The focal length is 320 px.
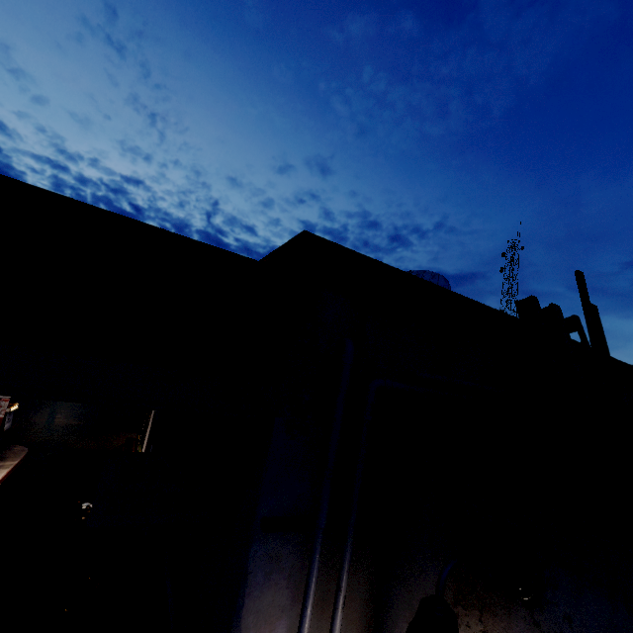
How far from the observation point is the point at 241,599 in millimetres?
1560

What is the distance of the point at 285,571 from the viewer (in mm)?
1674

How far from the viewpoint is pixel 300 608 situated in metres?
1.70

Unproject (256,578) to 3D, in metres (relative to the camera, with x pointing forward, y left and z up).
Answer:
(1.60, 0.30, -1.32)

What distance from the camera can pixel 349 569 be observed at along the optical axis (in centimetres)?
172

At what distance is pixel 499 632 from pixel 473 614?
125 millimetres

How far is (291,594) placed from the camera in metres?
1.68

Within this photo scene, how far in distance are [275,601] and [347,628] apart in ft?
1.79

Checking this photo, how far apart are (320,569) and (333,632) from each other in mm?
273

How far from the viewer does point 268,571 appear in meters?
1.63

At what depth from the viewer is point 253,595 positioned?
5.21ft

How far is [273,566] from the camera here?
165 cm

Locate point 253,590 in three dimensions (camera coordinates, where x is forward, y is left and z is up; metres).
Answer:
(1.59, 0.32, -1.38)

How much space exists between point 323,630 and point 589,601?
1335 millimetres

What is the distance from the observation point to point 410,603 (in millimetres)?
1741

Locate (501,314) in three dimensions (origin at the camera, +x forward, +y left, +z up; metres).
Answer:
(2.60, -1.52, 0.02)

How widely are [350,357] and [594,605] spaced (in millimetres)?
1313
